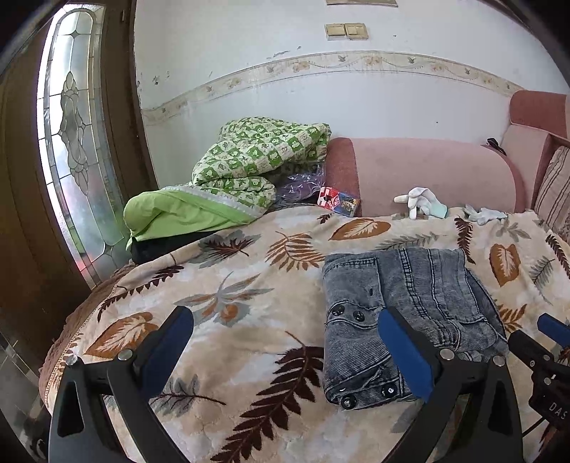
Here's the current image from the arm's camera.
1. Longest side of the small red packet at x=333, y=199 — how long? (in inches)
5 in
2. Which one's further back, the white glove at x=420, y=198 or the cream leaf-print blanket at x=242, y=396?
The white glove
